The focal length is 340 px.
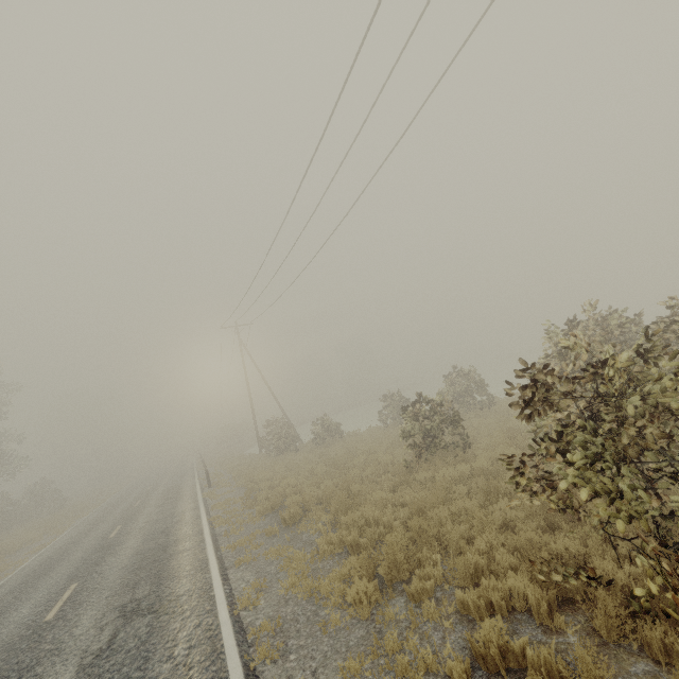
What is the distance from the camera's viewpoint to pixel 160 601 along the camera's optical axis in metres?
7.32

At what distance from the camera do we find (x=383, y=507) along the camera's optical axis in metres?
9.00

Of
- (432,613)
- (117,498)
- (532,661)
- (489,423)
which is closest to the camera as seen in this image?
(532,661)

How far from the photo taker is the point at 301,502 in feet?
36.4

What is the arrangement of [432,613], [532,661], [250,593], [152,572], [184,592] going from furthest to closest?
[152,572]
[184,592]
[250,593]
[432,613]
[532,661]

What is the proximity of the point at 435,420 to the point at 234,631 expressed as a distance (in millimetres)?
8148

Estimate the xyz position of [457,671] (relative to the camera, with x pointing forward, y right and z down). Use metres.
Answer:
(3.67, 1.28, 3.59)

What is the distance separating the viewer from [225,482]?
21.4 m

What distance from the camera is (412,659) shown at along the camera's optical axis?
4219 mm

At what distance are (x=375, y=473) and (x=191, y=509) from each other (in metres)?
9.19

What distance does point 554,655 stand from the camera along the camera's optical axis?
3529mm

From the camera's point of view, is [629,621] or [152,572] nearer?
[629,621]

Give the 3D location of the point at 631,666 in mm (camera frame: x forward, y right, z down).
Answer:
(3406, 2933, 3284)

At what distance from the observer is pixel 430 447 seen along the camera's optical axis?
12055 mm

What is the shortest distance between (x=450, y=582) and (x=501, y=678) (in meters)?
1.79

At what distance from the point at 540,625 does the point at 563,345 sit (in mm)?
3598

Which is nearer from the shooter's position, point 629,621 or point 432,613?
point 629,621

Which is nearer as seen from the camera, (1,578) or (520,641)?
(520,641)

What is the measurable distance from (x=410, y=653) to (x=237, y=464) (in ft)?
88.3

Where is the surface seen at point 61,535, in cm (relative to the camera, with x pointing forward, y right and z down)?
(2025, -1661, 1168)

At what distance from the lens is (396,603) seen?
535cm

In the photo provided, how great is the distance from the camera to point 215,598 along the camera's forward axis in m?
6.83
